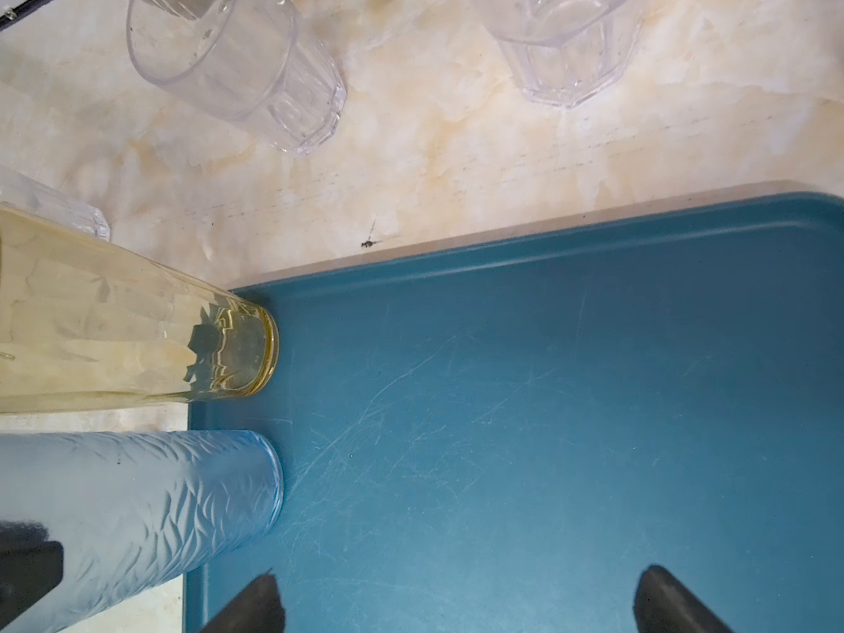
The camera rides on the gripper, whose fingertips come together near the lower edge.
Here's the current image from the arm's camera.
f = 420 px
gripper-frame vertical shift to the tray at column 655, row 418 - 0.022 m down
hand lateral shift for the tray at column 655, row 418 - 0.088 m to the right
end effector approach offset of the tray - 0.101 m
